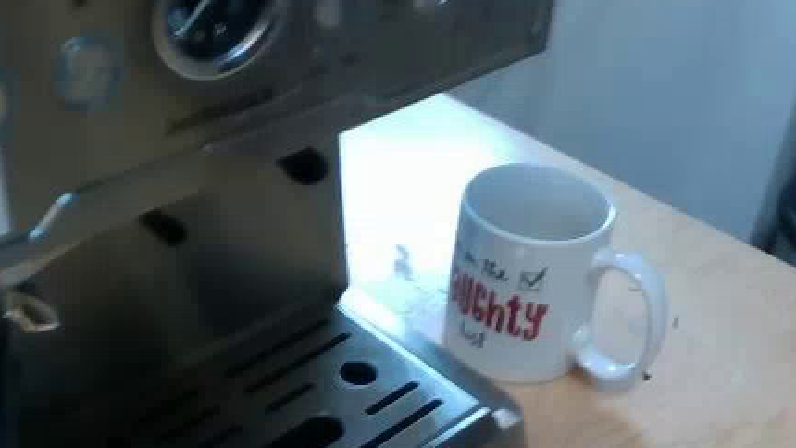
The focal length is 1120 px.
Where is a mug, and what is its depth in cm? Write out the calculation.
Pixel: (524, 284)
Endpoints: (452, 262), (662, 293)
Size in the image = √((662 − 452)² + (293 − 262)²) = 212 px
Actual size ≈ 10.8 cm
Depth = focal length × actual size / size in the image = 1120 × 10.8 / 212 = 57.1 cm
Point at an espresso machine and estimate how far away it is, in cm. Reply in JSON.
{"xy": [2, 73], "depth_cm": 26.5}
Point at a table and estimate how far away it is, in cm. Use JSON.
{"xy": [778, 385], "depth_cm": 62.1}
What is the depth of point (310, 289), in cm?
56.4
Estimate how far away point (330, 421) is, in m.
0.500
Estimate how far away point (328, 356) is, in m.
0.532
